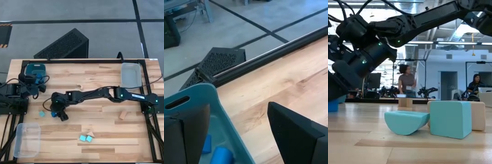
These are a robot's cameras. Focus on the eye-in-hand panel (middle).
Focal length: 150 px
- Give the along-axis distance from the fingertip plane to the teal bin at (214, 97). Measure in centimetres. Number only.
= 15.1
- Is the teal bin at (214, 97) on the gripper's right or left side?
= left
